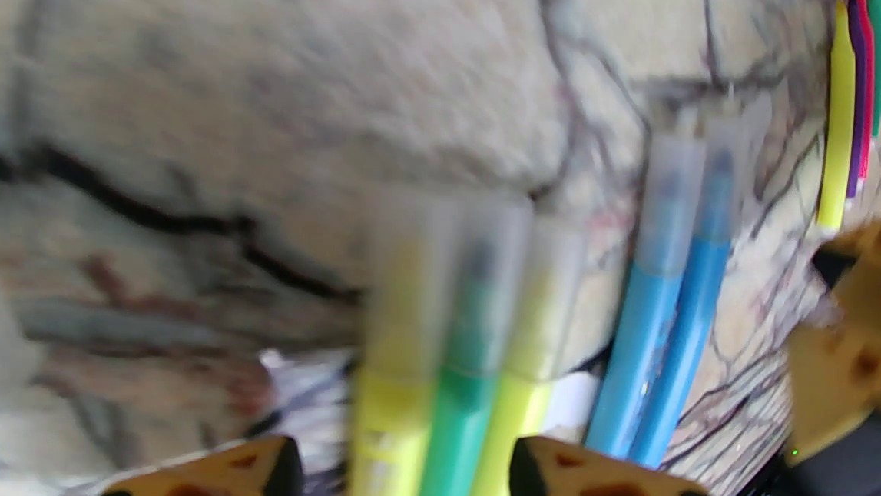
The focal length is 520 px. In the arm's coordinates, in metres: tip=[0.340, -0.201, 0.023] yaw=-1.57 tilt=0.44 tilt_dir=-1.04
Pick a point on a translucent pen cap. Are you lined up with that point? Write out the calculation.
Translucent pen cap: pixel (672, 186)
Going straight down, the gripper lands at: (375, 433)
Error right in the picture ~ 0.083 m
Error up in the picture ~ 0.044 m
Picture right, in the arm's axes = (cos(yaw), sin(yaw)) = (cos(-1.57), sin(-1.57)) = (0.001, -1.000)
Picture up, in the arm's axes = (-sin(yaw), cos(yaw)) = (1.000, 0.001)
Move = error right * picture right + error up * picture up = 0.083 * (0.001, -1.000) + 0.044 * (1.000, 0.001) = (0.044, -0.083) m
Target = tip + move = (0.340, -0.201) + (0.044, -0.083) = (0.384, -0.284) m
Length of the move = sqrt(0.044**2 + (-0.083)**2) = 0.094 m
Lined up (within 0.02 m)? 0.094 >= 0.02, so no
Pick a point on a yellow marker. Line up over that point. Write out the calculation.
Yellow marker: pixel (556, 254)
Going straight down, the gripper lands at: (375, 433)
Error right in the picture ~ 0.039 m
Error up in the picture ~ 0.033 m
Picture right, in the arm's axes = (cos(yaw), sin(yaw)) = (cos(-1.57), sin(-1.57)) = (0.001, -1.000)
Picture up, in the arm's axes = (-sin(yaw), cos(yaw)) = (1.000, 0.001)
Move = error right * picture right + error up * picture up = 0.039 * (0.001, -1.000) + 0.033 * (1.000, 0.001) = (0.033, -0.039) m
Target = tip + move = (0.340, -0.201) + (0.033, -0.039) = (0.373, -0.240) m
Length of the move = sqrt(0.033**2 + (-0.039)**2) = 0.051 m
Lined up before moving (within 0.02 m)? 0.051 >= 0.02, so no
